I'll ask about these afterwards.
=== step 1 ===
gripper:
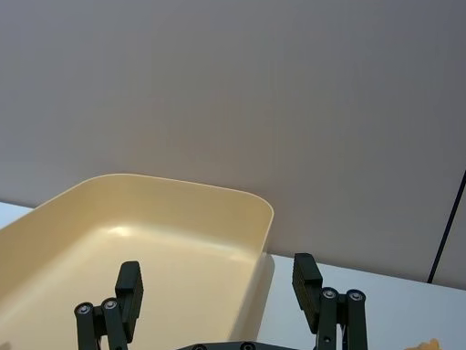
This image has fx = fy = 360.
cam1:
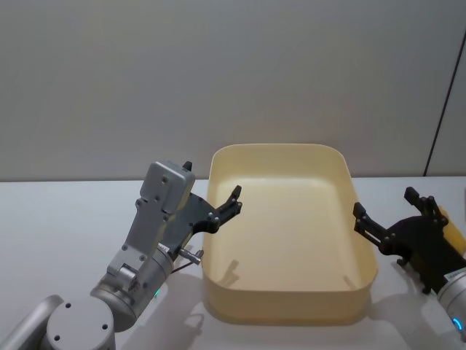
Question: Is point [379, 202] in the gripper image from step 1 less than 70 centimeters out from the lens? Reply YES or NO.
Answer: YES

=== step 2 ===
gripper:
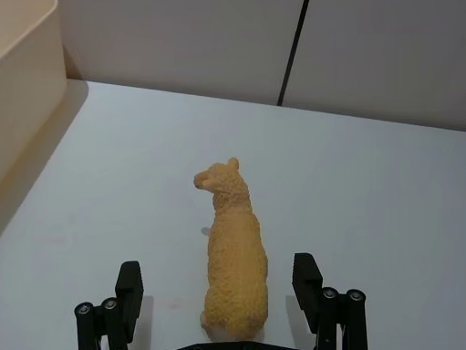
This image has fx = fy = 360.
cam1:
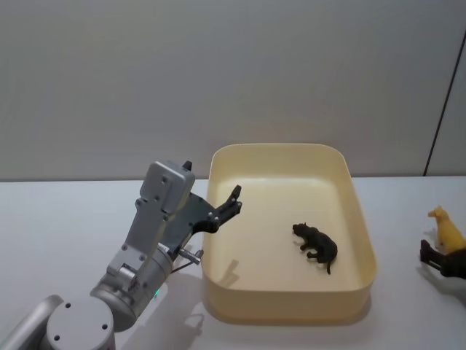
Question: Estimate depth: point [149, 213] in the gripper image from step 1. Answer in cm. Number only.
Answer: 47.3

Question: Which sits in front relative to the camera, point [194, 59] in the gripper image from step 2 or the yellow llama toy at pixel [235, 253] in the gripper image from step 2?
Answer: yellow llama toy at pixel [235, 253] in the gripper image from step 2

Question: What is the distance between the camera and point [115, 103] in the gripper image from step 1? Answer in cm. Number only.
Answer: 43.5

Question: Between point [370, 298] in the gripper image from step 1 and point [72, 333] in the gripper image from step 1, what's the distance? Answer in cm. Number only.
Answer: 30.9

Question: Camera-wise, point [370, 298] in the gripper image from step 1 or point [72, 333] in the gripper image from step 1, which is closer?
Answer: point [72, 333] in the gripper image from step 1

